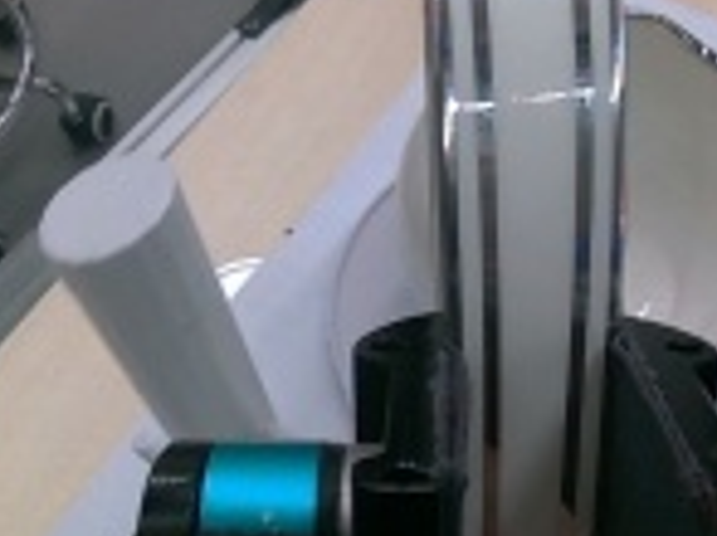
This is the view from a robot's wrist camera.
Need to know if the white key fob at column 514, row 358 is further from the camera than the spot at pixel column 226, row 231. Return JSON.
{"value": false}
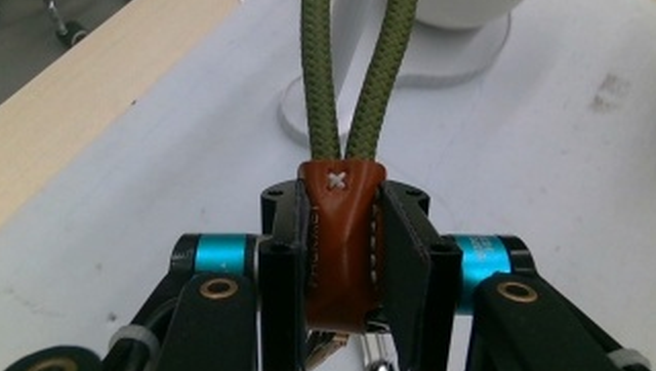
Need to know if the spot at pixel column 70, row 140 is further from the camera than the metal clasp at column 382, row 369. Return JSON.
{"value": true}
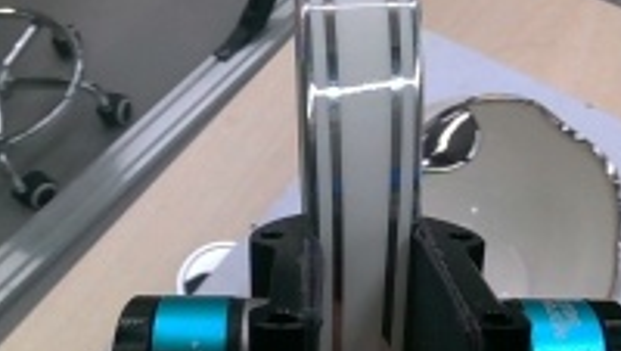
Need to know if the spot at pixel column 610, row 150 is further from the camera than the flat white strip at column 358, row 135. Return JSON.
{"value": true}
